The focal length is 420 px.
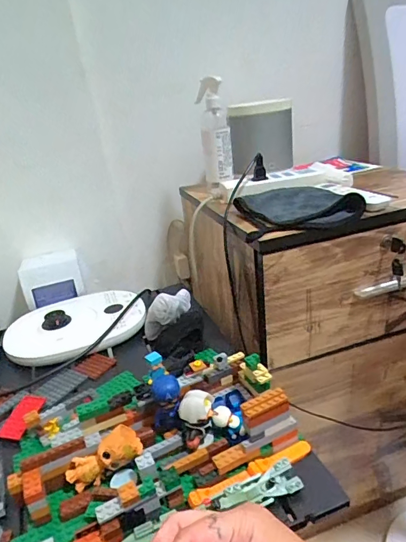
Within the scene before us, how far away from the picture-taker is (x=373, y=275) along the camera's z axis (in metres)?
0.632

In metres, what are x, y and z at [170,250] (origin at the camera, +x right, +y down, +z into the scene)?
(-0.080, -0.049, 1.022)

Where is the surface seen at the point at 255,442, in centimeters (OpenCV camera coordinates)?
(5.3, 17.6, 42.8)

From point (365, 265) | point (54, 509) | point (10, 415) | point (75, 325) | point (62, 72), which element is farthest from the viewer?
point (62, 72)

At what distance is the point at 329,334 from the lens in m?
0.639

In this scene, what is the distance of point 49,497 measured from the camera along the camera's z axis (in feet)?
1.409

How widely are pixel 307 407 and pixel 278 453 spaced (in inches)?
10.03

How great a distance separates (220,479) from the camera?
0.419 metres

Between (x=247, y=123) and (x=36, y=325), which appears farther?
(x=247, y=123)

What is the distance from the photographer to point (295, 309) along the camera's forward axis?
1.983 ft

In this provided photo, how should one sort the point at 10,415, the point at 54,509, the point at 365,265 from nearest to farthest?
the point at 54,509 < the point at 10,415 < the point at 365,265

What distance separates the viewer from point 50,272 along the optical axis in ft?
2.624

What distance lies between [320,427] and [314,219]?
358 millimetres

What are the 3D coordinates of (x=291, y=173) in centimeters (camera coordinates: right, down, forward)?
(16.1, -17.8, 76.2)

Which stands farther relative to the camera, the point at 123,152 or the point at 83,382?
the point at 123,152

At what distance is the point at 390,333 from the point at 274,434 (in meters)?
0.350

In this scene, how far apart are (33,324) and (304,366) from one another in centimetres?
46.2

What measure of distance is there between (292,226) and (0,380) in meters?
0.498

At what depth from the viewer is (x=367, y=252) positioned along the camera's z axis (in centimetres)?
61.0

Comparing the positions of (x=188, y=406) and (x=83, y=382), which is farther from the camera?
(x=83, y=382)

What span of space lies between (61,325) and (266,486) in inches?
17.15

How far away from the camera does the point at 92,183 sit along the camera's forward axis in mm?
938

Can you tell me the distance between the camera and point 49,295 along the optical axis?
811mm
